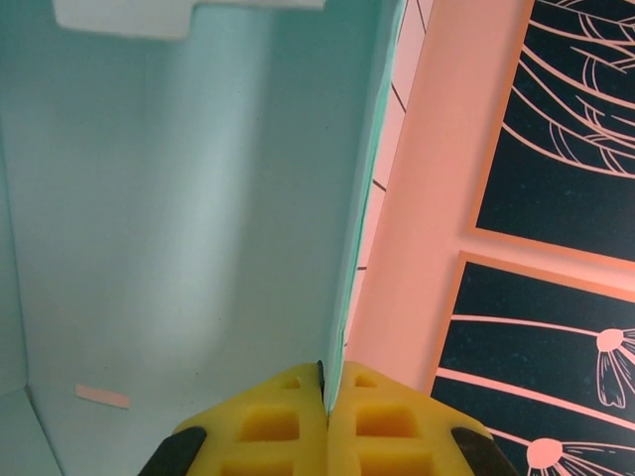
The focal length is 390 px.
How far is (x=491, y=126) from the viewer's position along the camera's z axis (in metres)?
0.483

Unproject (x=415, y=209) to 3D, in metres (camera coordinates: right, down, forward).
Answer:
(0.128, -0.042, 0.510)

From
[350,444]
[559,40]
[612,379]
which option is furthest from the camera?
[559,40]

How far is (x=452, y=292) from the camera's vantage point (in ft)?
1.609

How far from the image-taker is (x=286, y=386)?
0.257 feet

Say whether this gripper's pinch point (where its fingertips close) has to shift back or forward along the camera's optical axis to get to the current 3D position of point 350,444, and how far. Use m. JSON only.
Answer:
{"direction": "back", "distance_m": 0.034}

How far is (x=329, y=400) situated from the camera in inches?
2.78

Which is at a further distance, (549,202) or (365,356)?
(365,356)

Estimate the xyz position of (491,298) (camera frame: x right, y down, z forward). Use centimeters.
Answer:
(21.2, 6.9, 47.5)

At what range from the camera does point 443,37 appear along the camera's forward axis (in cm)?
50.7

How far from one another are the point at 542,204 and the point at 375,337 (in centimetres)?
26.2

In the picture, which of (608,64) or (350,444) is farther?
(608,64)

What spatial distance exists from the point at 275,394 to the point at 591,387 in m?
0.496

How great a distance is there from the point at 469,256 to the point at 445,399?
18.1 centimetres

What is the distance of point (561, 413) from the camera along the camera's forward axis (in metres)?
0.443

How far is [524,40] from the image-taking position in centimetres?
47.4

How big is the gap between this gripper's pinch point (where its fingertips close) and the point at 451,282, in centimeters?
43.2

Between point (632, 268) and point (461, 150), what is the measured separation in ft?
0.749

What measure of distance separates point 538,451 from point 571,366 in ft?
0.352

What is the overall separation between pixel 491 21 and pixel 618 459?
0.529 meters

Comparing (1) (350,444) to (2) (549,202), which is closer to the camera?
(1) (350,444)

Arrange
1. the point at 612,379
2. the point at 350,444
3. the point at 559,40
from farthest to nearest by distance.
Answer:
the point at 559,40 > the point at 612,379 > the point at 350,444

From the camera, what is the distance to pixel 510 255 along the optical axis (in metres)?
0.469

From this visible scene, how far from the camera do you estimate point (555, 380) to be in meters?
0.447

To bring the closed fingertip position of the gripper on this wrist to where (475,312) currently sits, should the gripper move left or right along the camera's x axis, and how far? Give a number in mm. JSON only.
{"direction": "right", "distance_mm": 193}

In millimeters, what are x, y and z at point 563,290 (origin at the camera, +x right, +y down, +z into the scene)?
(283, 55, 448)

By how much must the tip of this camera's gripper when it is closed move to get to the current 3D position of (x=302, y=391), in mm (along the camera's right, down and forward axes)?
(-5, -5, -17)
